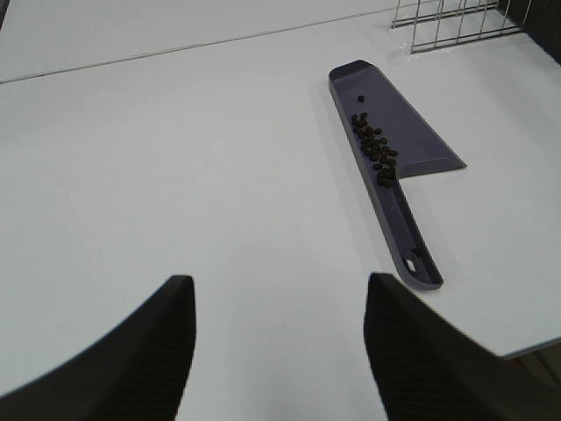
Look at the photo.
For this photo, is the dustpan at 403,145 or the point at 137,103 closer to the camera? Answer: dustpan at 403,145
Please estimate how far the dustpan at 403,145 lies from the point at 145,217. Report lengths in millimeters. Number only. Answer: 308
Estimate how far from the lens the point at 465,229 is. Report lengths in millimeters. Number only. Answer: 434
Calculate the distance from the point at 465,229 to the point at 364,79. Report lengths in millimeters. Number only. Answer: 268
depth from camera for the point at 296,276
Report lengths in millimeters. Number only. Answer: 409
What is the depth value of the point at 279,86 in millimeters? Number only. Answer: 608
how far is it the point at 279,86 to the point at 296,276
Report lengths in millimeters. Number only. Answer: 303
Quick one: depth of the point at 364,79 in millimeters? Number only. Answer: 606
